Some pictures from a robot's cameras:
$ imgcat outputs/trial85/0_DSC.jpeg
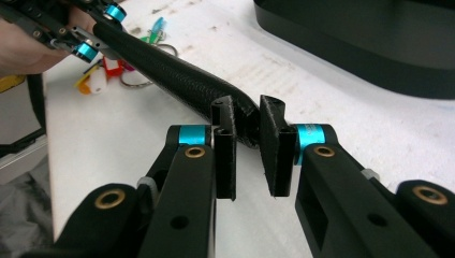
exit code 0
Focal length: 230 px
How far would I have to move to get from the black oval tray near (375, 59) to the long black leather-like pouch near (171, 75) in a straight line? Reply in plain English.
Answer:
A string stretched from the black oval tray near (375, 59) to the long black leather-like pouch near (171, 75) would measure 16.3 centimeters.
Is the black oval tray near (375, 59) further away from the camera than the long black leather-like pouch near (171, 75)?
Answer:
Yes
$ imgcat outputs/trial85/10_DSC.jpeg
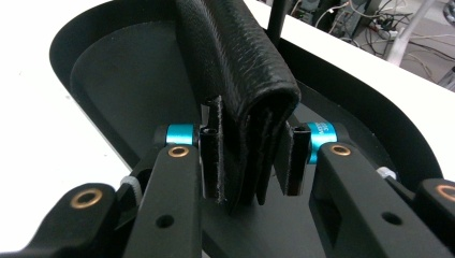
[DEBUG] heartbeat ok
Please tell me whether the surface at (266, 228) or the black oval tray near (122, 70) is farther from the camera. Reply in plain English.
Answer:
Of the surface at (266, 228) and the black oval tray near (122, 70), the more distant from the viewpoint is the black oval tray near (122, 70).
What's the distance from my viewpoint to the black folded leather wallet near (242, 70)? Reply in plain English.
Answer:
The z-distance from the camera to the black folded leather wallet near (242, 70) is 8.5 centimeters.
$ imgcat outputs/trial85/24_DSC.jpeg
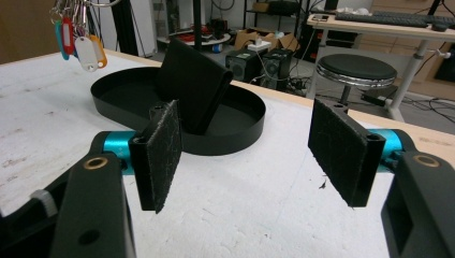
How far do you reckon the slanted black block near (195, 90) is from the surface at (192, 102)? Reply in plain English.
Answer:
distance from the slanted black block near (195, 90) to the surface at (192, 102) is roughly 1.7 centimeters
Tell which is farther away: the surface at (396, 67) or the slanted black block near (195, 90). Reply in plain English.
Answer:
In this photo, of the surface at (396, 67) and the slanted black block near (195, 90), the more distant one is the surface at (396, 67).
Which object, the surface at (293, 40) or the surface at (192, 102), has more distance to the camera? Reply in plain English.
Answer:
Comparing how far the surface at (293, 40) and the surface at (192, 102) are from the camera, the farther is the surface at (293, 40).
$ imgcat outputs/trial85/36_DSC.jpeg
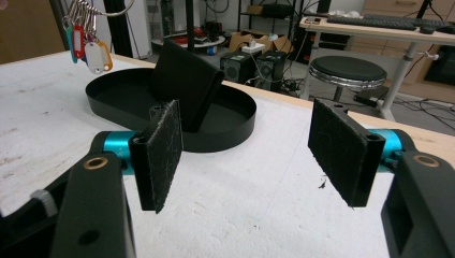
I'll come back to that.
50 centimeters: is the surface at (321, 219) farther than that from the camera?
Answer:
No
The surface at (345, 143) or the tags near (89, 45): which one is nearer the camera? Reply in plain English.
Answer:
Depth-wise, of the surface at (345, 143) and the tags near (89, 45), the nearer is the surface at (345, 143).
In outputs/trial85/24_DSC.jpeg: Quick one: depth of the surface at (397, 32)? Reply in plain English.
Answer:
The distance between the lens and the surface at (397, 32) is 113.5 centimeters.
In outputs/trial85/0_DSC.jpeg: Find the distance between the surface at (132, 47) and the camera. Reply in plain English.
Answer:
The distance from the camera to the surface at (132, 47) is 18.3 centimeters.
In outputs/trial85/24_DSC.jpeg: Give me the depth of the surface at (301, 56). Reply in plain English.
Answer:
The surface at (301, 56) has a depth from the camera of 268.1 centimeters.
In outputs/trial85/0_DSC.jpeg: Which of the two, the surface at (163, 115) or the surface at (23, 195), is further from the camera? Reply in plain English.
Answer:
Measured from the camera, the farther of the surface at (163, 115) and the surface at (23, 195) is the surface at (23, 195).
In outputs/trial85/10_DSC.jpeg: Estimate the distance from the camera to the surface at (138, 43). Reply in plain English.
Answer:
The distance from the camera to the surface at (138, 43) is 23.0 centimeters.
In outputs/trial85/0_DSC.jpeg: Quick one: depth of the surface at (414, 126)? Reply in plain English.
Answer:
Relative to the camera, the surface at (414, 126) sits at a depth of 17.0 centimeters.
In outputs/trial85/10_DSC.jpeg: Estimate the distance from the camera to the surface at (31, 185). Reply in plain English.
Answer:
The distance between the lens and the surface at (31, 185) is 13.9 centimeters.
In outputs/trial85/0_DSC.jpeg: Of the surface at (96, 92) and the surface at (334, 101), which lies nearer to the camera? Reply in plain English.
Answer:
For the surface at (96, 92) versus the surface at (334, 101), closer to the camera is the surface at (334, 101).
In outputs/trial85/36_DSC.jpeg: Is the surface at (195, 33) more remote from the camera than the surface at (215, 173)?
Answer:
Yes
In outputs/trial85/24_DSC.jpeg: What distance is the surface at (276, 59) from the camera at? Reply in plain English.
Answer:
The image puts the surface at (276, 59) at a depth of 169.3 centimeters.
